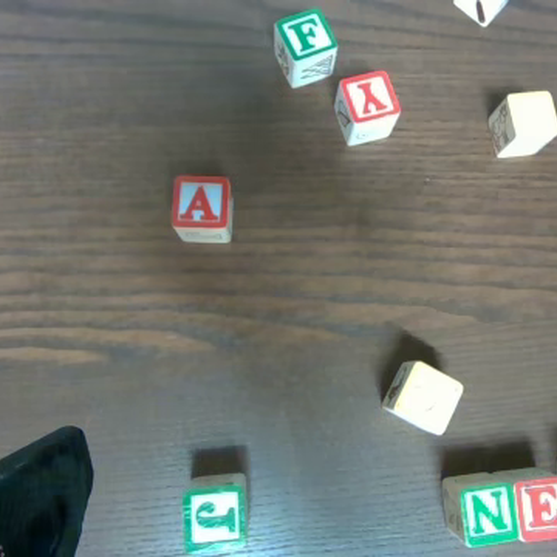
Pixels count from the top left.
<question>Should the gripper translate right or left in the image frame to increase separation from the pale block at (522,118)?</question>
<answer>Left.</answer>
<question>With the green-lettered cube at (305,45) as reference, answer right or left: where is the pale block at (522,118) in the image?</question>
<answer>Right.</answer>
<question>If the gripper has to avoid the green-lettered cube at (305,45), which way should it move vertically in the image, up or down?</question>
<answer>Down.</answer>
